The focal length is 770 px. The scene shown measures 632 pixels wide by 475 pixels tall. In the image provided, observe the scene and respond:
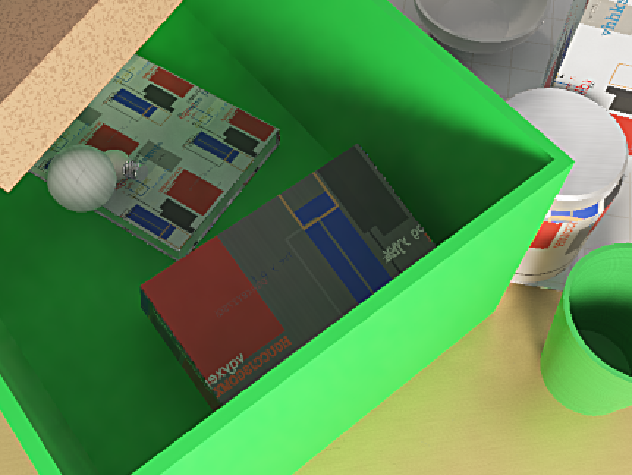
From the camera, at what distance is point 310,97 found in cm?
52.9

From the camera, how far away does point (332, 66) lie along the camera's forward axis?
47.7cm

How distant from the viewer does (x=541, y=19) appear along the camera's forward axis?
0.58 metres

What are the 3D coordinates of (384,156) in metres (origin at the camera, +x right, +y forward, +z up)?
(0.044, 0.488, 0.052)

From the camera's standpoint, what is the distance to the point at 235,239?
42.3cm

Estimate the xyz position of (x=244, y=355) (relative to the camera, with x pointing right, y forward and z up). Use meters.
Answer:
(-0.038, 0.408, -0.063)

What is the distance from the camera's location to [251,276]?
420 mm

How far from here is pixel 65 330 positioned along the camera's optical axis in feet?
1.59

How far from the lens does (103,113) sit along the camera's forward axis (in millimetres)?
548

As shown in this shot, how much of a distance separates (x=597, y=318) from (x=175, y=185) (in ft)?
0.94

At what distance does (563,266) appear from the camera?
49.8cm

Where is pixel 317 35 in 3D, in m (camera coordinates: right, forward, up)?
(0.001, 0.470, 0.124)

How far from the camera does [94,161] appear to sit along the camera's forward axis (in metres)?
0.47
